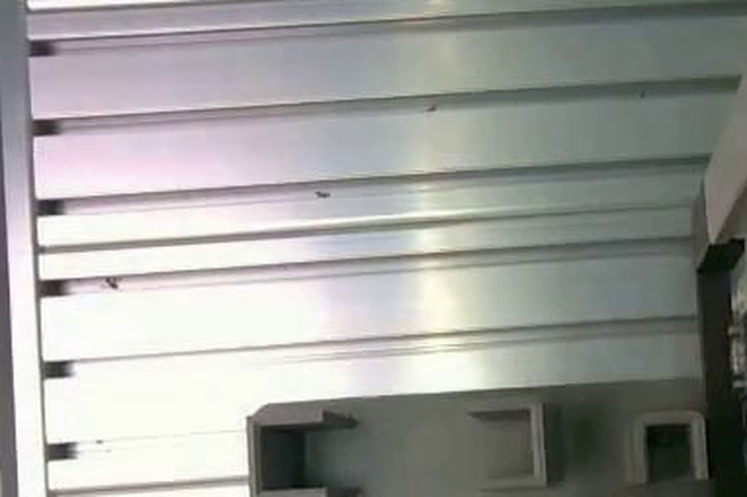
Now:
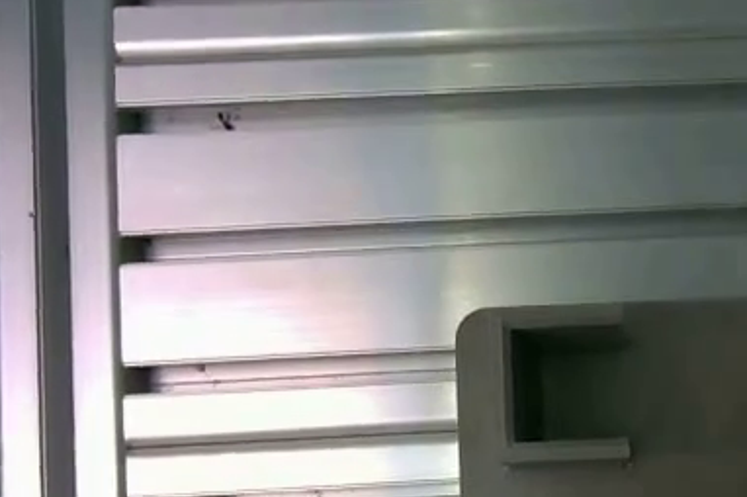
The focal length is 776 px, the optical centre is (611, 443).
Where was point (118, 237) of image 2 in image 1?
[43, 364]
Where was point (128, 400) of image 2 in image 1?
[51, 464]
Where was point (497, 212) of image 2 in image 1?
[278, 341]
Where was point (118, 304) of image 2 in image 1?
[43, 405]
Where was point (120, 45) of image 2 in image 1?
[41, 243]
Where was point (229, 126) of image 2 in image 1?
[111, 290]
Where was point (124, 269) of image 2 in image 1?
[47, 383]
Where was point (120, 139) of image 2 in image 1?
[42, 302]
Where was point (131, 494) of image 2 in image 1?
out of view
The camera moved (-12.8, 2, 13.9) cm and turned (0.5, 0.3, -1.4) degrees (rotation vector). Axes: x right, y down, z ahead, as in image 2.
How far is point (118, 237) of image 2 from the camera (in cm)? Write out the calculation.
In image 1: (43, 364)
Lens distortion: too large to triangulate
Estimated depth ≈ 23.2 cm
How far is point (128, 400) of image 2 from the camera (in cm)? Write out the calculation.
In image 1: (51, 464)
Lens distortion: too large to triangulate
Estimated depth ≈ 23.0 cm
